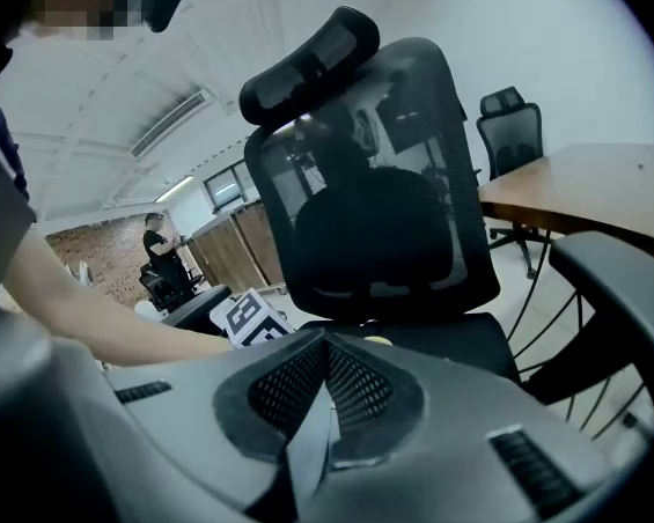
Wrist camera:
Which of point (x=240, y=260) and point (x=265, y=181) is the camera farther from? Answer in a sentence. The farther one is point (x=240, y=260).
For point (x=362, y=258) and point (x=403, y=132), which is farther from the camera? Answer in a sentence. I'd go with point (x=362, y=258).
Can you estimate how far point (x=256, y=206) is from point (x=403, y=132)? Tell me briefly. Close to 1.403 m.
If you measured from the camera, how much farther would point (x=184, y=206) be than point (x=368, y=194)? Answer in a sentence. It's 3.339 m deeper.
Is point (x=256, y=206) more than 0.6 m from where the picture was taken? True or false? true
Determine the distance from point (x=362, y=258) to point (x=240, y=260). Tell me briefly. 1.638 m or so.
